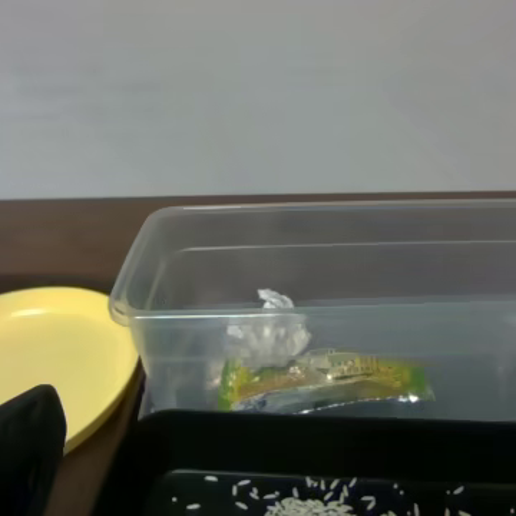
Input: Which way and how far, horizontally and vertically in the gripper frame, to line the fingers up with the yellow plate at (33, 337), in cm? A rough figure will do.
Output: left 20 centimeters, down 14 centimeters
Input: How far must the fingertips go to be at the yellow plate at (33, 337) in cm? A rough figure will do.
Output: ~34 centimeters
